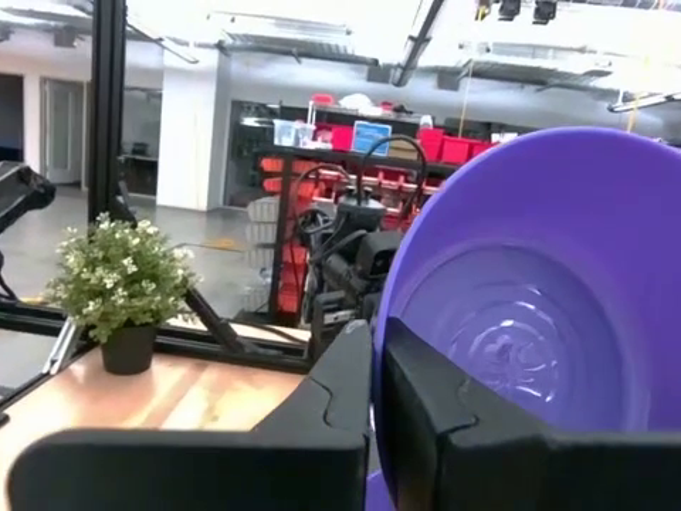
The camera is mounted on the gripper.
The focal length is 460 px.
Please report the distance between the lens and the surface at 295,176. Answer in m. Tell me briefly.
3.37 metres or so.
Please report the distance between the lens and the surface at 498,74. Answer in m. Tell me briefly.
4.95 metres or so.
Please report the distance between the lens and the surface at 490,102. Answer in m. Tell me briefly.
5.02 metres or so.
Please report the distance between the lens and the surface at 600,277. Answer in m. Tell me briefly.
0.15 metres or so.
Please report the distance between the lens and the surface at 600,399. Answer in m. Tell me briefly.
0.15 metres or so.
